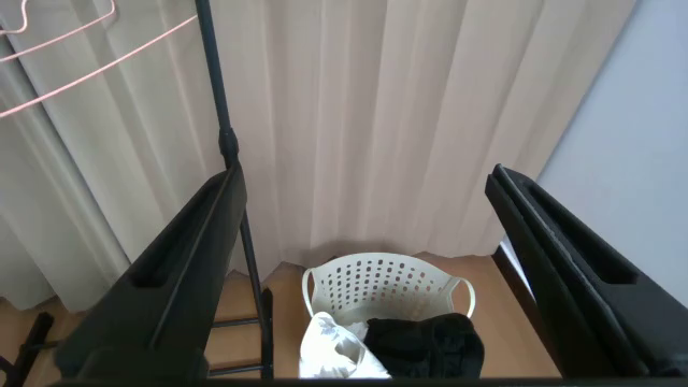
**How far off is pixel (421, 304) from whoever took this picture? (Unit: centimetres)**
118.2 cm

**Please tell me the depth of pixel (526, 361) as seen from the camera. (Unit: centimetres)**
121.7 cm

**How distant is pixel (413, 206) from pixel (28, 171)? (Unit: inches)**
44.5 in

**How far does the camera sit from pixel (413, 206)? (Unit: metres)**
1.256 m

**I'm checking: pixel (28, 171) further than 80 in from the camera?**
no

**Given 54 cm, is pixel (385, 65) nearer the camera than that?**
no

